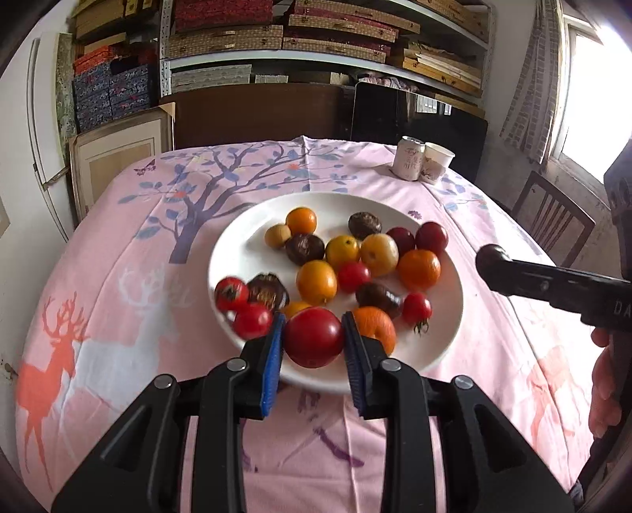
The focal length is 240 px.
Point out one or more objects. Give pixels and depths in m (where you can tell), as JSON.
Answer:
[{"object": "red tomato", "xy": [314, 338], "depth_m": 0.103}, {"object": "white plate", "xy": [252, 220], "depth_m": 0.273}, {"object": "can", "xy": [410, 158], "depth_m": 0.454}, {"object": "paper cup", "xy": [437, 162], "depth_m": 0.455}, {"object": "wooden chair", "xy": [553, 220]}]

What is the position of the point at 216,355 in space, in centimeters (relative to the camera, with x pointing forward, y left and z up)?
(18.2, 8.0, -8.0)

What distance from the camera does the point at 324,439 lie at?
0.14 m

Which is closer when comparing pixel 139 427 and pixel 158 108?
pixel 139 427

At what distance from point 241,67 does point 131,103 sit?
609 mm

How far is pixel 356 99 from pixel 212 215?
100.5 centimetres

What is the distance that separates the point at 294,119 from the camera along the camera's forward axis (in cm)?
103.2

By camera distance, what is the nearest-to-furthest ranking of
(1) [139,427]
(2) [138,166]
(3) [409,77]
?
(1) [139,427], (2) [138,166], (3) [409,77]

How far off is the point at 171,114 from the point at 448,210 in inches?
44.97

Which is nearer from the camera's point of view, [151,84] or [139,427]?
[139,427]

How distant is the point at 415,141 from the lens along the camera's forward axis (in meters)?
0.45

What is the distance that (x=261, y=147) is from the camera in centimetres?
52.6

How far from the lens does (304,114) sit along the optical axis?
3.366ft

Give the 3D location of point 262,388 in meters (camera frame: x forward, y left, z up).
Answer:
(0.071, 0.017, -0.042)

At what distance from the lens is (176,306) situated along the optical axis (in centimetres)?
20.9

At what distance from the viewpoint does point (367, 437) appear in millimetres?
143

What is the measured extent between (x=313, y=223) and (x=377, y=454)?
0.24 m

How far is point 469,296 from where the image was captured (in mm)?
255
